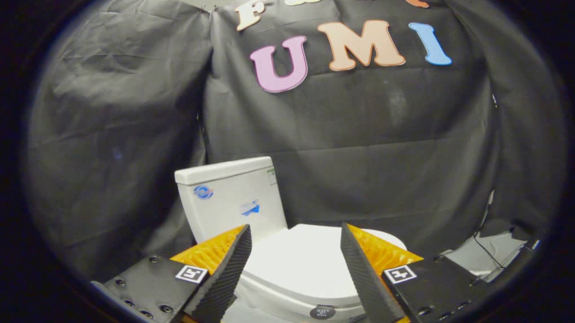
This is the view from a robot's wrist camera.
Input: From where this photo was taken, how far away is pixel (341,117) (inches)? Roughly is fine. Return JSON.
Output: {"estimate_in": 28}
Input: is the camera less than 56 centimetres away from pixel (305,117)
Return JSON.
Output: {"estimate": false}
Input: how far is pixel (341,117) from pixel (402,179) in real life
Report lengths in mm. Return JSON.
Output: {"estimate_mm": 391}
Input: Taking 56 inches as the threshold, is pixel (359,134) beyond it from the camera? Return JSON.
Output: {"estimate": false}
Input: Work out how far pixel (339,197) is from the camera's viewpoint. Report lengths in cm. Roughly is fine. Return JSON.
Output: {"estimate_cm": 75}
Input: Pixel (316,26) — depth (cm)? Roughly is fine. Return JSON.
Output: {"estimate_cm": 62}
